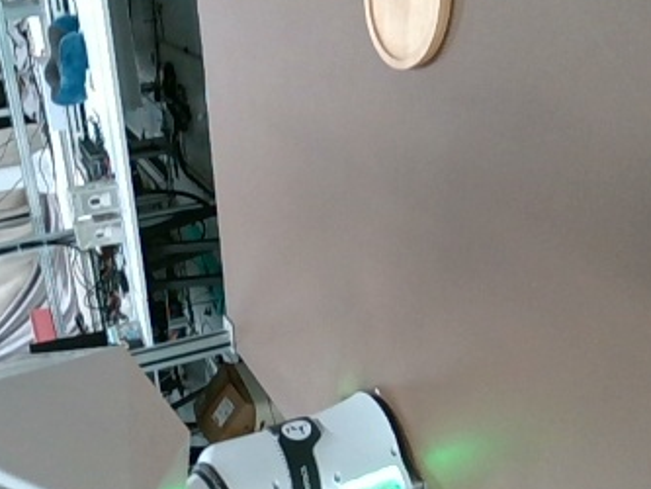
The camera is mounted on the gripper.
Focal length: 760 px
**Determine whether pixel (536, 184) is positioned farther from the camera than pixel (650, 310).**
yes

**the depth at pixel (644, 161)? Tell me briefly.**
Close to 0.552 metres.

**From this vantage point, how far off is pixel (372, 380)? Tell me briefly.**
Roughly 1.032 metres from the viewpoint.

**Give the depth of pixel (401, 92) relative to the camera. Tell me briefly.**
0.825 metres.

**Which one is more in the foreground, pixel (272, 141) or pixel (135, 419)? Tell me briefly.**
Going with pixel (135, 419).

**What's the distance between pixel (272, 141) and pixel (536, 184)? Tell me briefly.**
My estimate is 0.620 metres.

**Quick check: how far is pixel (372, 380) from pixel (135, 419)? Tell me briefly.**
They're about 0.890 metres apart.

